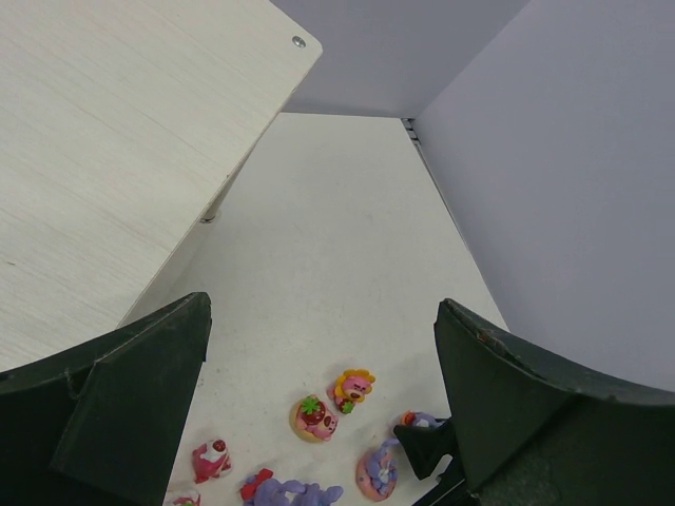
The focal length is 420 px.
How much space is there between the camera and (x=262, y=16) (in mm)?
322

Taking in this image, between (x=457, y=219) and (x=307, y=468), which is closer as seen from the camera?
(x=307, y=468)

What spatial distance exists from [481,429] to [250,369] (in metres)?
0.490

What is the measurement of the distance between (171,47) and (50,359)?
9.26 inches

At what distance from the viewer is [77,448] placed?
75 millimetres

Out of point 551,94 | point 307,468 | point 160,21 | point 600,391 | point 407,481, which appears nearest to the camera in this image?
point 600,391

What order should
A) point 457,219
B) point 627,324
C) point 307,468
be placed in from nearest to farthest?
point 307,468
point 627,324
point 457,219

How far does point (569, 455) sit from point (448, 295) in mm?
781

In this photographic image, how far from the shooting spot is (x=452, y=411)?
0.415 feet

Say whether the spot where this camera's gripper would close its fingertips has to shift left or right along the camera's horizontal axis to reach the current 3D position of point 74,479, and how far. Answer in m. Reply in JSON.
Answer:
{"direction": "left", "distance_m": 0.043}

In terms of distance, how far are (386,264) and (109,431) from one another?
700mm

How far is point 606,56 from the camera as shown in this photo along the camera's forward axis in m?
0.710

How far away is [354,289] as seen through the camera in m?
0.705

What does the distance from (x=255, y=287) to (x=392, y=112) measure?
0.601 m

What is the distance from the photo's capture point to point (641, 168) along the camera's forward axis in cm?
69.2

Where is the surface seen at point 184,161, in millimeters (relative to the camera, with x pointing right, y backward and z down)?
(-84, -229, -53)

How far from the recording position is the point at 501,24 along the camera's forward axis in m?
0.831

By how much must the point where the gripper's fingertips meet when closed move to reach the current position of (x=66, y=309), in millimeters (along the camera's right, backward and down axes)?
(-106, -20, 4)

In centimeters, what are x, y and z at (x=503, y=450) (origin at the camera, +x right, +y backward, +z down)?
(3.6, -8.8, 4.1)

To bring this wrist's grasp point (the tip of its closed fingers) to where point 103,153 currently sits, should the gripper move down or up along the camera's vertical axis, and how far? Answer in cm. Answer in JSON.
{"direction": "up", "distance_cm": 7.0}

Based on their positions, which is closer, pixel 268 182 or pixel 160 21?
pixel 160 21

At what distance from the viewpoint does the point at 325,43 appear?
0.702 metres

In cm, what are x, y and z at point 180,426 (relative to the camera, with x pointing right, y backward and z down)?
(-4.7, -12.5, 5.1)

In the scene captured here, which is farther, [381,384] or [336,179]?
[336,179]

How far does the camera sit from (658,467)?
0.165 ft

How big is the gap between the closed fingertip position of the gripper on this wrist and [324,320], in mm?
505

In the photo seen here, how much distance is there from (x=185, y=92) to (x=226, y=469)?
0.419 m
